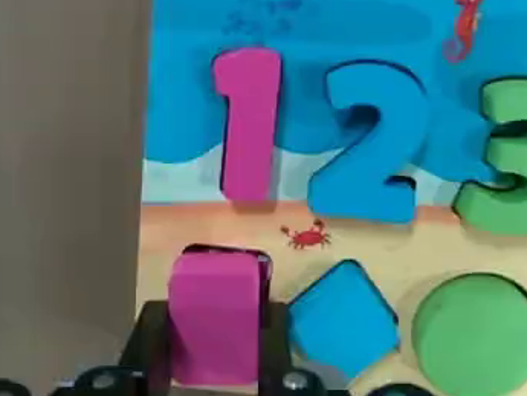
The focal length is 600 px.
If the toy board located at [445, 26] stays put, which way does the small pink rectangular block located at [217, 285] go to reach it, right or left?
Right.
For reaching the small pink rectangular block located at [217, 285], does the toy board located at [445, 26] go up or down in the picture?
Down.
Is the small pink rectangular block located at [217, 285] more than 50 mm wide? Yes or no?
No.
